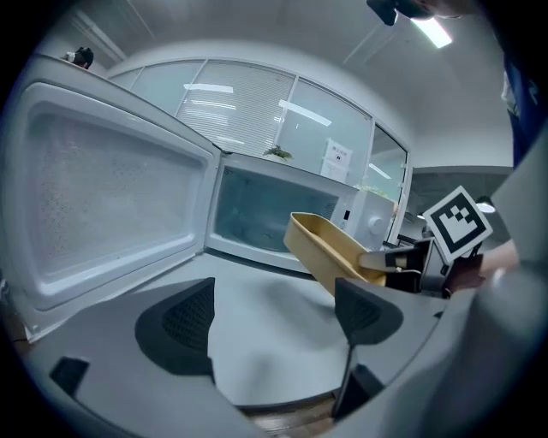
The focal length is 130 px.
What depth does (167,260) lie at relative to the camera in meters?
0.184

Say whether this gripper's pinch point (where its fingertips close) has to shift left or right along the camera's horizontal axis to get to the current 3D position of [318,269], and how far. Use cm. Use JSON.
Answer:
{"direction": "right", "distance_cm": 4.6}

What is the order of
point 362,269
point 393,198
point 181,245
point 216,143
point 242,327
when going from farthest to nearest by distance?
point 393,198 > point 216,143 > point 181,245 > point 362,269 > point 242,327

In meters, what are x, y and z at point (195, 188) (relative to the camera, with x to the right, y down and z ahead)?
(-0.156, -0.059, 0.227)

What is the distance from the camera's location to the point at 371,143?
1.250 metres

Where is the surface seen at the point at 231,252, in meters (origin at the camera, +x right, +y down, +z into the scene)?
(-0.108, 0.084, 0.304)

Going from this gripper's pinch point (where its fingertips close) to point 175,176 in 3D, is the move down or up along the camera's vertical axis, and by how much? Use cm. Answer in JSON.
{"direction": "up", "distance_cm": 12.1}

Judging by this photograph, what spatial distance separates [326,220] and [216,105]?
148.8 cm

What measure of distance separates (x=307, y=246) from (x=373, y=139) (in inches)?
80.59

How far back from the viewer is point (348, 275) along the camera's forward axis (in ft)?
0.408

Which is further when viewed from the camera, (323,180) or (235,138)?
(235,138)

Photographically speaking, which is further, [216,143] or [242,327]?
[216,143]

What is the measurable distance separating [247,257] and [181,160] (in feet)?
0.808

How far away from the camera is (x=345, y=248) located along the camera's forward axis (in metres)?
0.222

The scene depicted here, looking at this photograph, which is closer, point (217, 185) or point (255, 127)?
point (217, 185)

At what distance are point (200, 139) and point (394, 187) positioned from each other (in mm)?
2428

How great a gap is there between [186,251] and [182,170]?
0.158 meters

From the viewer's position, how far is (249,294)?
0.703 ft

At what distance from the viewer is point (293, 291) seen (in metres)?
0.255

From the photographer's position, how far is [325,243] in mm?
251

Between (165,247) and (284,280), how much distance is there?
255 mm

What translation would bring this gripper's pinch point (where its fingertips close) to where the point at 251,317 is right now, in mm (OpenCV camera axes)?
(-44, 97, 56)

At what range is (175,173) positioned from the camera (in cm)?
17.2

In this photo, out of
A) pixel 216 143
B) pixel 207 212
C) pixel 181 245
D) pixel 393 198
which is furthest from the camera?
pixel 393 198

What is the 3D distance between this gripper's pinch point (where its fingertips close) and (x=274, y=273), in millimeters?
214

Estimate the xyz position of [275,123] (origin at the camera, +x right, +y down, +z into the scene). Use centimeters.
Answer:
(-0.1, -92.4, 108.9)

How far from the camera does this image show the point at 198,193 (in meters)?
0.234
